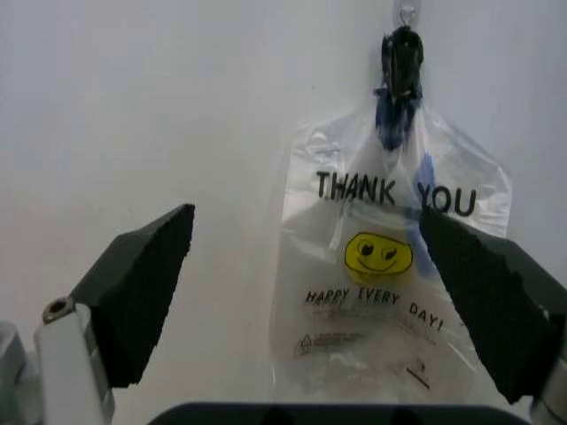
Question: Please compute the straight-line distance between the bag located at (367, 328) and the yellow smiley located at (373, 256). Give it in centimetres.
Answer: 9.2 centimetres

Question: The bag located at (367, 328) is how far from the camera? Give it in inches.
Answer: 17.8 inches

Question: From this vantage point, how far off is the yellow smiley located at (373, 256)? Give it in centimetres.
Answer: 42.5 centimetres

